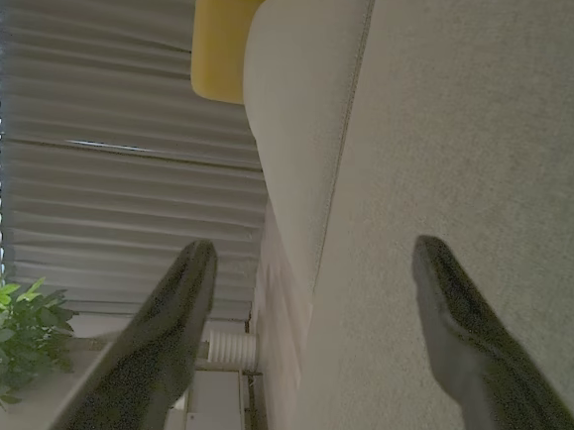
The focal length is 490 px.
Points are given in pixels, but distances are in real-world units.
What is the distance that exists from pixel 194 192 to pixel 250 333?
1.26m

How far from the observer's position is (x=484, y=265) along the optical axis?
0.632ft

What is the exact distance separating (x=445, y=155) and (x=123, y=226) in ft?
13.59

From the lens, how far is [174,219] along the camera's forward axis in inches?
162.96

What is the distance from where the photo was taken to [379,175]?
311 millimetres

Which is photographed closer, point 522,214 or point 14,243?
point 522,214

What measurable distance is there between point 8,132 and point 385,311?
4153 millimetres

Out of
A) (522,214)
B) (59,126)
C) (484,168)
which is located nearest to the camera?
(522,214)

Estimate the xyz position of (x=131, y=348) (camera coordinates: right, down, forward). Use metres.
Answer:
(-0.025, 0.021, 0.079)

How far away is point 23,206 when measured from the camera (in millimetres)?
3980

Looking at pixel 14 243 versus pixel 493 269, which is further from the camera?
pixel 14 243

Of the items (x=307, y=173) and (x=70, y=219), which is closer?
(x=307, y=173)

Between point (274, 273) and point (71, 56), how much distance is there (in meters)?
2.16

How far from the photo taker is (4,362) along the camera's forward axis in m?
3.26

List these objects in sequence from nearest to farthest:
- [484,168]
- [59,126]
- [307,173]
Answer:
[484,168] < [307,173] < [59,126]

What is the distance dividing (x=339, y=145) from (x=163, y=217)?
367.1 centimetres

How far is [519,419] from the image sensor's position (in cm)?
6.5

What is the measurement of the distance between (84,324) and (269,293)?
172.8 cm

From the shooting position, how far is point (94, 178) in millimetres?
3943

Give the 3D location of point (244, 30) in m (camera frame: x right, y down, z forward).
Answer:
(-0.237, -1.039, 2.747)

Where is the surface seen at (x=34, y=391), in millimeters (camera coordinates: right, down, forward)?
(-1722, 1208, 3373)

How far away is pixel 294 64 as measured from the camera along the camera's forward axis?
2.754 ft

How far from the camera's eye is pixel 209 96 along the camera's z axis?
116.09 inches
